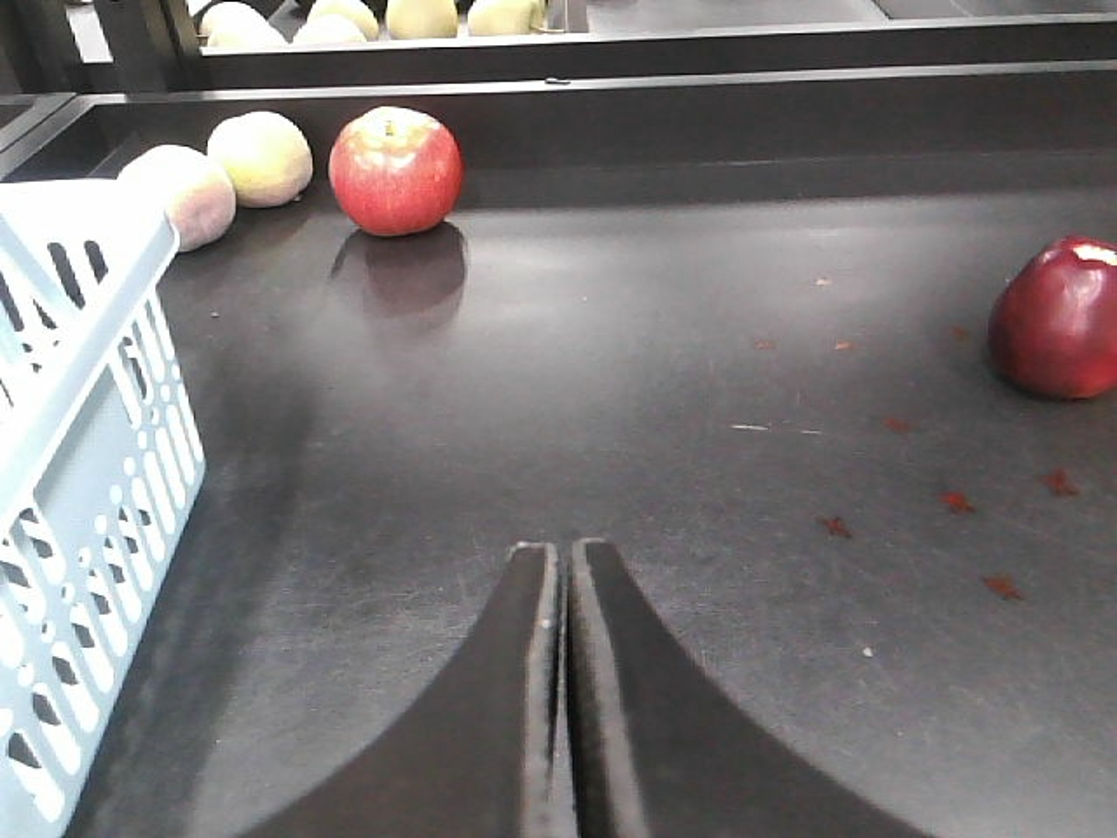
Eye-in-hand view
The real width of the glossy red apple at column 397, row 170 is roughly 10.2 cm.
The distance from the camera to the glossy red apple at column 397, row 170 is 64.6 cm.
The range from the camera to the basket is 34.4 cm.
